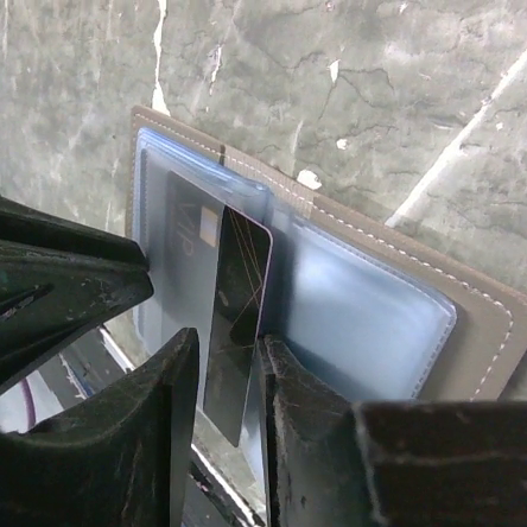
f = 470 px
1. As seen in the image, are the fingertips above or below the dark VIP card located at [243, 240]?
Below
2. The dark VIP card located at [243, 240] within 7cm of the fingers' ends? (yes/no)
Yes
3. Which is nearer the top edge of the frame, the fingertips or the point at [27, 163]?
The point at [27, 163]
